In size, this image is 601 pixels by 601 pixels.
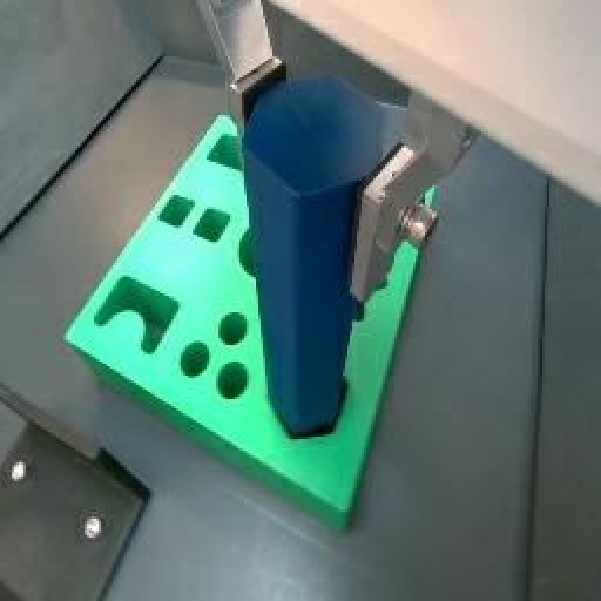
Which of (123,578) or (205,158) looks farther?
(205,158)

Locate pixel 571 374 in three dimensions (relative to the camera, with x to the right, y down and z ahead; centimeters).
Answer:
(19.9, 4.0, 26.0)

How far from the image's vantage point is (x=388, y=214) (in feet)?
0.354

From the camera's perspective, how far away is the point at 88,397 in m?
0.311

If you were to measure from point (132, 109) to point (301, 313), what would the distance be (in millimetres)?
473

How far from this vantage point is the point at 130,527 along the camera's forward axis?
256 mm

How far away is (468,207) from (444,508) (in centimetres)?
22.9

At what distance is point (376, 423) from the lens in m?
0.281

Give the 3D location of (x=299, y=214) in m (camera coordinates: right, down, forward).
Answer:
(0.002, -0.020, 0.113)

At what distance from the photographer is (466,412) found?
0.917ft

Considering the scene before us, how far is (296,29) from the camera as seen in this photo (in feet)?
1.518

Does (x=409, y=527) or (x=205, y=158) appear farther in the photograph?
(x=205, y=158)

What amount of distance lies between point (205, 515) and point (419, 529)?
0.149 metres

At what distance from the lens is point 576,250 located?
30.2cm

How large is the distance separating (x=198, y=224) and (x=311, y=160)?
23.0 cm

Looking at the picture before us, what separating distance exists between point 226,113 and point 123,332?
29.1 cm

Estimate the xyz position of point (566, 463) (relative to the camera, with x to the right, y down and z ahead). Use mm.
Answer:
(178, 80, 236)

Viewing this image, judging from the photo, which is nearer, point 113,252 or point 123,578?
point 123,578

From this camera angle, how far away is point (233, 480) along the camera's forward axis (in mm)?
270

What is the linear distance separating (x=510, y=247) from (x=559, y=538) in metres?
0.198

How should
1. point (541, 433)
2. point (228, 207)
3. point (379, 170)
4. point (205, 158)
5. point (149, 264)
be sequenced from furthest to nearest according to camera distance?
point (205, 158) → point (228, 207) → point (149, 264) → point (541, 433) → point (379, 170)

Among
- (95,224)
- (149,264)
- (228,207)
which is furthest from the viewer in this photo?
(95,224)

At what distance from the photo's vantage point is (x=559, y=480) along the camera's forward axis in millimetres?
236
